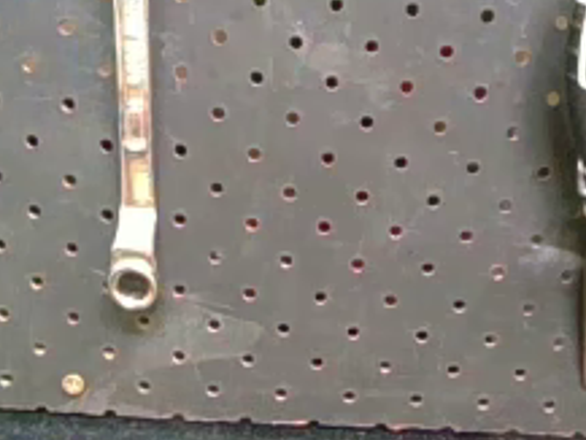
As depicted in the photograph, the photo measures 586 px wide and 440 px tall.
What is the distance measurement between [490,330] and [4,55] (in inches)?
7.74

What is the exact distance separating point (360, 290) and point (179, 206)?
0.07m

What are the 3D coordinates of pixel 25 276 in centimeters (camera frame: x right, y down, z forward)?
(-9.6, 2.1, 32.5)

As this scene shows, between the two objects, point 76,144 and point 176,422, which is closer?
point 76,144

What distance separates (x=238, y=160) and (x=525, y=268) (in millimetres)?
111

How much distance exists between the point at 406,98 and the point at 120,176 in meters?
0.10

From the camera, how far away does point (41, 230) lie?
0.32 meters

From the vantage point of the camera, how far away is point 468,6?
296 mm

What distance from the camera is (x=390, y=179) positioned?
310 millimetres

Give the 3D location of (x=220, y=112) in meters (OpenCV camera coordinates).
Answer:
(-0.024, -0.037, 0.308)

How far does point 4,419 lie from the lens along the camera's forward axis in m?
0.34

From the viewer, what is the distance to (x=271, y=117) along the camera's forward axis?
308 mm

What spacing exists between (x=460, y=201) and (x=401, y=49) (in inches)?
2.24

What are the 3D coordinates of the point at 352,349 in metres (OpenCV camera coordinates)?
(0.023, 0.049, 0.326)

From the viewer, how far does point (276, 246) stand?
31.8 cm

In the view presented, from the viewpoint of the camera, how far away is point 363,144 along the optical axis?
30.8 cm

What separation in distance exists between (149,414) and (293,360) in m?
0.06

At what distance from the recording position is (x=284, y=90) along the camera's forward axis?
1.003ft

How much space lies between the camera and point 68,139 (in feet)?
1.03
